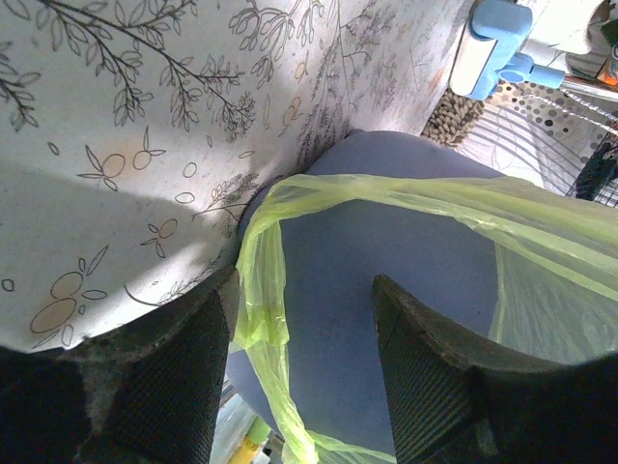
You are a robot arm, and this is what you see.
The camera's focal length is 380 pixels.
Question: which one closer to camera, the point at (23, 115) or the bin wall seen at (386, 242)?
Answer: The point at (23, 115).

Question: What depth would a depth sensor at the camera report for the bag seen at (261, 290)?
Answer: 15.7 cm.

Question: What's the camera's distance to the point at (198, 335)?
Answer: 9.7 cm.

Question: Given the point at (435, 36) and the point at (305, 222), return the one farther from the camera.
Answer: The point at (435, 36).

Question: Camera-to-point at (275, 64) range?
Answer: 13.2 cm.

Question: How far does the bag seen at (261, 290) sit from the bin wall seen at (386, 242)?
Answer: 5.6 cm.

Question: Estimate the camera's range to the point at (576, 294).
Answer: 13.4 cm.

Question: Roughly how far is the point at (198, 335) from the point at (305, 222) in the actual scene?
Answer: 7.9 cm.

